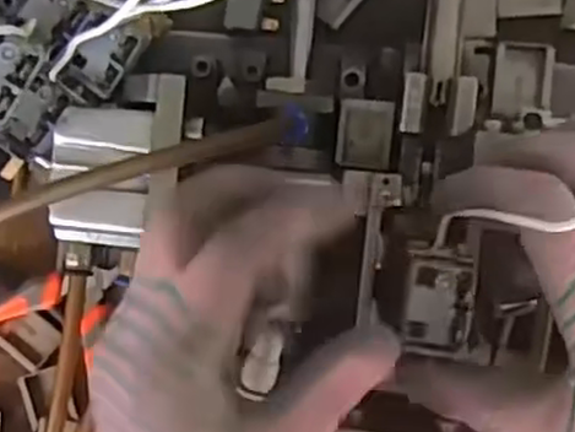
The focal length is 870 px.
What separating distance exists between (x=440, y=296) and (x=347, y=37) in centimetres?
16.4

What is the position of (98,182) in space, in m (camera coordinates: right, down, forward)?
(-0.072, -0.013, 0.331)

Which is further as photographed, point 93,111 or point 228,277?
point 93,111

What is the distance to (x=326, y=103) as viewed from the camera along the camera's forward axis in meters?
0.392

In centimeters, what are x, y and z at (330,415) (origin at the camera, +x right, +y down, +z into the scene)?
(1.4, 6.4, 28.1)

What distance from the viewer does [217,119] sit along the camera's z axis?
0.432 m

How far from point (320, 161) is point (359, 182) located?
44 mm

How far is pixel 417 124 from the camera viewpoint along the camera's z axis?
0.360 metres

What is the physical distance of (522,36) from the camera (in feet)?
1.405

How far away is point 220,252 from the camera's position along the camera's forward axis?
269 millimetres

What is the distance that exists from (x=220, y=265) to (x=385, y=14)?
0.667ft

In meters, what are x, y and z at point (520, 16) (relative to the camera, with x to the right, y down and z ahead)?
(0.112, -0.096, 0.428)

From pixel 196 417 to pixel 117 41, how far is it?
0.168 meters

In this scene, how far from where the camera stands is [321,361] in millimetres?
284

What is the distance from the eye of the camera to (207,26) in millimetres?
429

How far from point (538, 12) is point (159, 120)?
7.76 inches

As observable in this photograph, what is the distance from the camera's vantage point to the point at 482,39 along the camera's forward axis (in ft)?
1.387

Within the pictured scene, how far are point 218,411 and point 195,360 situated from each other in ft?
0.059

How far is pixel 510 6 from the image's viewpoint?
16.83 inches
